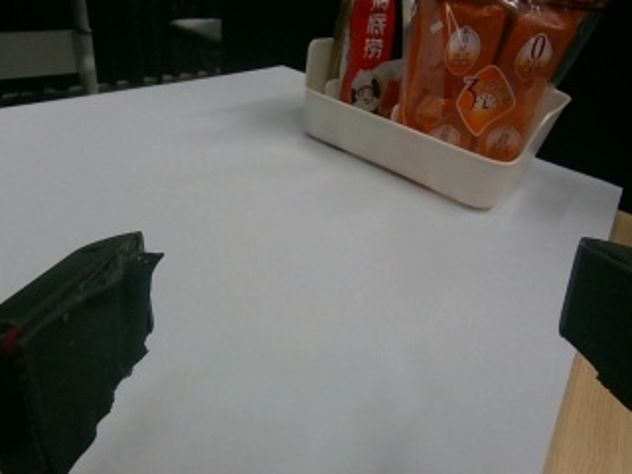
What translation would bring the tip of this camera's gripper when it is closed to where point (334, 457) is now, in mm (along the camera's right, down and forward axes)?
(-3, 82, 60)

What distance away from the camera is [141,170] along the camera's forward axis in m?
0.339

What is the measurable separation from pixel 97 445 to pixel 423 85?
0.345 meters

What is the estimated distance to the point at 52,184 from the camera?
301mm

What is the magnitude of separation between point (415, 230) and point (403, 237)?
0.060 ft

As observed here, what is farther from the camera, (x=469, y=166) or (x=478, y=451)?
(x=469, y=166)

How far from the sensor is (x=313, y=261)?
27.8 cm

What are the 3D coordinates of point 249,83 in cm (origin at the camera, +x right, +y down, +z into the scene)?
(-9.1, -21.1, 58.8)

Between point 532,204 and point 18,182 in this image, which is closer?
point 18,182

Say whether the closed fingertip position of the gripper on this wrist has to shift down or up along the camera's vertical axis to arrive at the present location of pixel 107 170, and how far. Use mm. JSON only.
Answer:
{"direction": "up", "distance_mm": 58}

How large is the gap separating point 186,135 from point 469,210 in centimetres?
27.3

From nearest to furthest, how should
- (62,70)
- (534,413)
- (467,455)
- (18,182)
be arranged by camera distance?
(467,455) < (534,413) < (18,182) < (62,70)

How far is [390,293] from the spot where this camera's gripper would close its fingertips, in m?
0.159

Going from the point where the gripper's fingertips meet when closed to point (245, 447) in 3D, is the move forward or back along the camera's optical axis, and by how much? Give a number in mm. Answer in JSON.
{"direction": "forward", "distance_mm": 56}

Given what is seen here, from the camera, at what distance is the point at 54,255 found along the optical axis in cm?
24.1

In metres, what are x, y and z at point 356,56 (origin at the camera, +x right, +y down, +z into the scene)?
(0.037, -0.167, 0.394)

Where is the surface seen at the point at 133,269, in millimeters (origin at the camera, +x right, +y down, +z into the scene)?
(-34, 6, 80)

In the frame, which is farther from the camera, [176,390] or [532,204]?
[532,204]

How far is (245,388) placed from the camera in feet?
0.627

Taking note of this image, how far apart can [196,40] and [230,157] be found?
58.44 inches

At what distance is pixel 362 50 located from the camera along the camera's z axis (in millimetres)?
392

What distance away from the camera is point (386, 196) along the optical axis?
1.227 ft

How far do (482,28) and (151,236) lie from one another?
11.62 inches

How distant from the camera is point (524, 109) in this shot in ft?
1.140

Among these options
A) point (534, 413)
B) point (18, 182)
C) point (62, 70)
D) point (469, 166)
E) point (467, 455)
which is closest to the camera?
point (467, 455)

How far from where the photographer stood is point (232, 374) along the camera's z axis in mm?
196

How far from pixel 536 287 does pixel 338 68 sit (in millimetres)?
275
